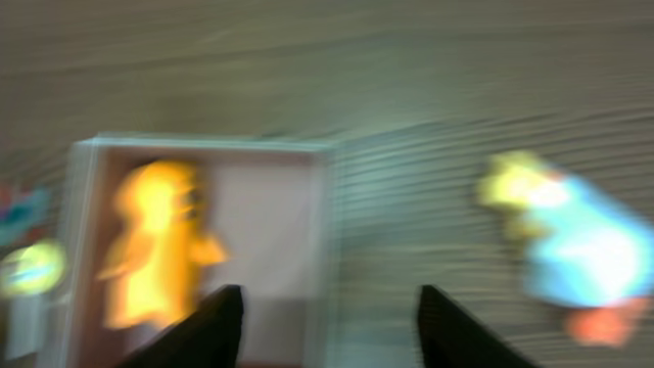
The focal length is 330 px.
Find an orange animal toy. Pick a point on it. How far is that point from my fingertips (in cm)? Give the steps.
Where the fingertips would meet: pixel (323, 304), depth ≈ 9.5 cm
Orange animal toy: pixel (161, 249), depth ≈ 27.7 cm
Ahead = object depth - fingertip depth = 27.7 - 9.5 = 18.2 cm
Right of the fingertips ≈ -13.6 cm
Down from the fingertips ≈ 2.2 cm
Total distance = √(ahead² + right² + down²) = √(18.2² + (-13.6)² + 2.2²) = 22.8 cm
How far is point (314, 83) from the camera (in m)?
0.344
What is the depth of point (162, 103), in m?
0.352
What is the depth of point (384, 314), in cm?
31.0
